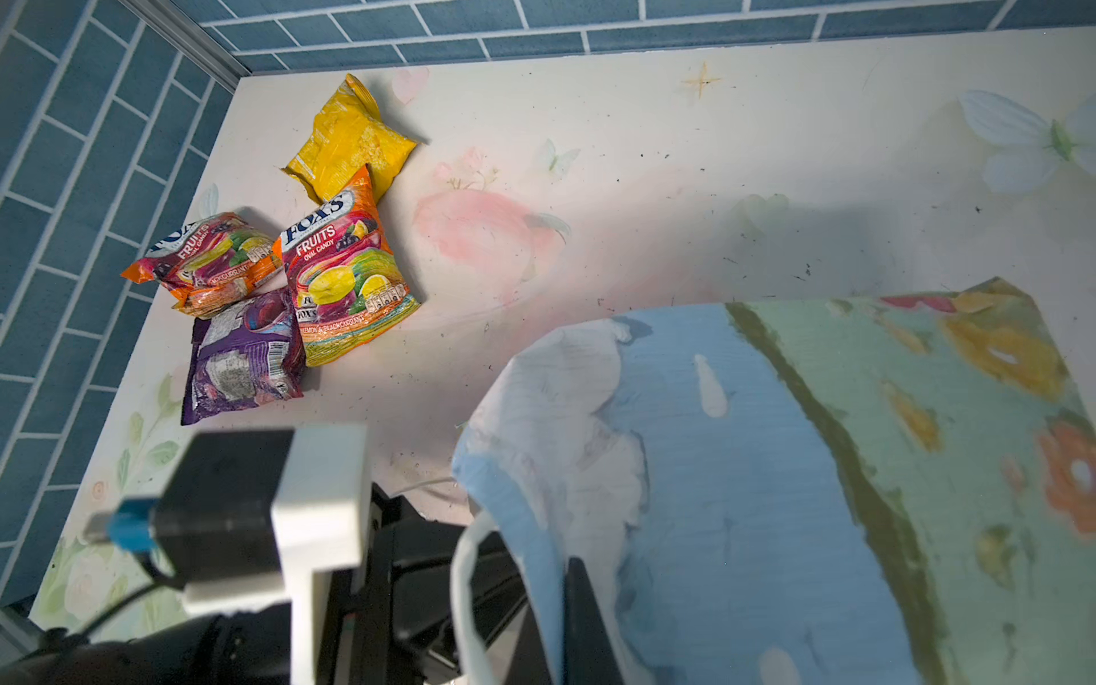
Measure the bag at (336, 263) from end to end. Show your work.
True span ≈ 13.1 cm
Edges: (316, 211), (366, 342)
Span in pixels = √((366 - 316)² + (342 - 211)²) = 140 px
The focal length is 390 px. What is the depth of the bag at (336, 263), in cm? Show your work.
Distance = focal length · true span / span in pixels = 390 · 13.1 / 140 = 36.5 cm
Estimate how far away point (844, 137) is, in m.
0.31
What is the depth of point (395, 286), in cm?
37.0
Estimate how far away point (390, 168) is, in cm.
40.8
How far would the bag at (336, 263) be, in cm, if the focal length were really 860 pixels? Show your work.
Distance = focal length · true span / span in pixels = 860 · 13.1 / 140 = 80.5 cm
